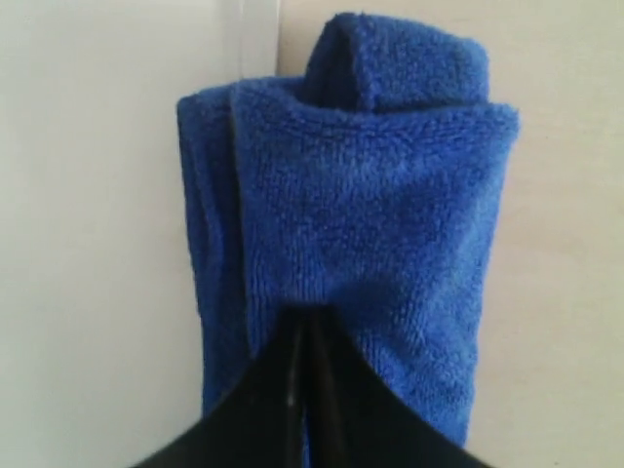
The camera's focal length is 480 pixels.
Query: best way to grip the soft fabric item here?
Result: pinch a raised fold gently
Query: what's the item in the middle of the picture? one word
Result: cloth
Query: Compute the depth of the surface at 222,300 in camera coordinates. Answer in inches. Round it. Answer in a sentence.
Result: It's roughly 5 inches from the lens.
Query: Camera-to-surface at 58,153 range? Answer in inches. Round it. Answer in a sentence.
Result: It's roughly 6 inches from the lens.
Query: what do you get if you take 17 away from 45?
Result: 28
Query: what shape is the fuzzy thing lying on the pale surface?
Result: It's roughly a long rectangle, with a rounded fold sticking out at the top.
